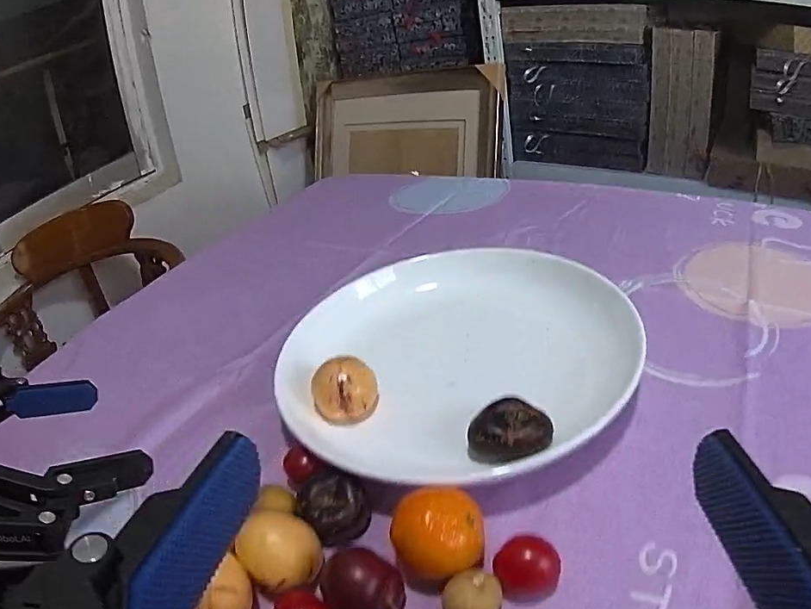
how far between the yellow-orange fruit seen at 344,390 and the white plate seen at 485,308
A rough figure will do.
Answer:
Around 157 millimetres
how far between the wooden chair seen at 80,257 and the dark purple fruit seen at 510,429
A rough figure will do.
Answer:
Around 1083 millimetres
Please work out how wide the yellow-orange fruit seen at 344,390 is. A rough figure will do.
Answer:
Around 46 millimetres
